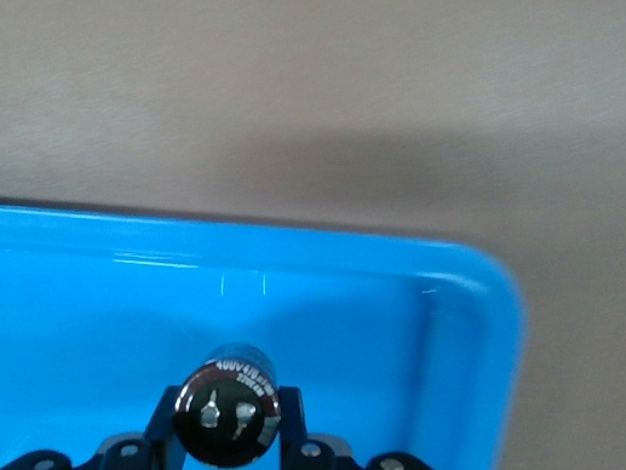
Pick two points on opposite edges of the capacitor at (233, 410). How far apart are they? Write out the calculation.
Real size ≈ 2.9 cm
Endpoints: (194, 373), (269, 445)
Size in the image = √((269 - 194)² + (445 - 373)²) = 104 px
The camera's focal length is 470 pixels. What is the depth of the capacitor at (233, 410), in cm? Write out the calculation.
Depth = focal length · real size / size in the image = 470 · 2.9 / 104 = 13.1 cm
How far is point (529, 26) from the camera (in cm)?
19.0
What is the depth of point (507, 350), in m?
0.187
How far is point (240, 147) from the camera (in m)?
0.200
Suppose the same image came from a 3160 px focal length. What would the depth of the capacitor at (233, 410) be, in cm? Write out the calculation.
Depth = focal length · real size / size in the image = 3160 · 2.9 / 104 = 88.1 cm
